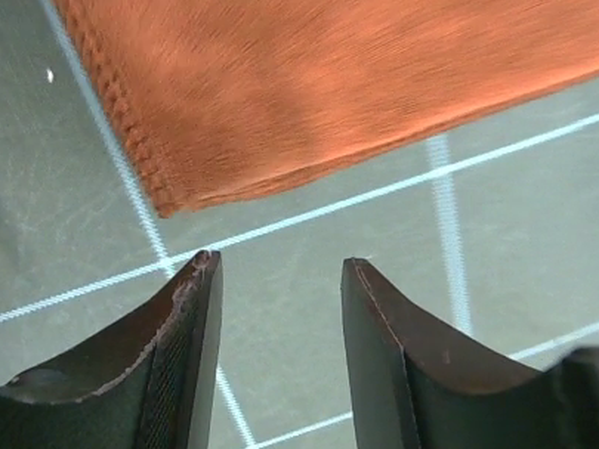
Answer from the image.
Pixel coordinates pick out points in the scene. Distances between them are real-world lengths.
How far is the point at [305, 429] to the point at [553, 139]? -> Roughly 163mm.
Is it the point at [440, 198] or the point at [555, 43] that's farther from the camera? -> I think the point at [440, 198].
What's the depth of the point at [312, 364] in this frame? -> Somewhere near 247mm.
